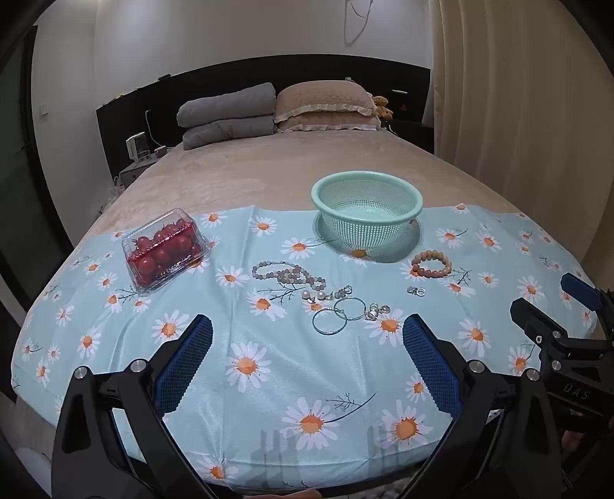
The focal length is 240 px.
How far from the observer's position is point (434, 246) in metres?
0.399

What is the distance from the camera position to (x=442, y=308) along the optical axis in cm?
29.3

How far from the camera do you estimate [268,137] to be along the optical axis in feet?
4.014

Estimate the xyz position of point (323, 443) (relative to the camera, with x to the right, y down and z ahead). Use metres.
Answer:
(0.017, 0.197, 0.182)

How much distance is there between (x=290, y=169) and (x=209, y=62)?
58.41 inches

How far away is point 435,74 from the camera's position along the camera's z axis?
3.957ft

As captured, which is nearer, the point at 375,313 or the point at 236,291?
the point at 375,313

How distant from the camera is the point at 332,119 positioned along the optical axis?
1347 mm

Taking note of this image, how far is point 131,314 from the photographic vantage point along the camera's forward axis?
0.294 m

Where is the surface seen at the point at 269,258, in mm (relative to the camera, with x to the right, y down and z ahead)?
(-61, 14, 393)

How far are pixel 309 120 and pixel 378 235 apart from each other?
4.145 ft

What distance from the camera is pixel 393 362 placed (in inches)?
9.39

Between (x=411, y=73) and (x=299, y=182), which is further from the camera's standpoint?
(x=411, y=73)

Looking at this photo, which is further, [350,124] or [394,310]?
[350,124]

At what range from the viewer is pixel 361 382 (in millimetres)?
225

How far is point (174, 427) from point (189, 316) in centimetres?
15.9

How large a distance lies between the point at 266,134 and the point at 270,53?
2.577 feet
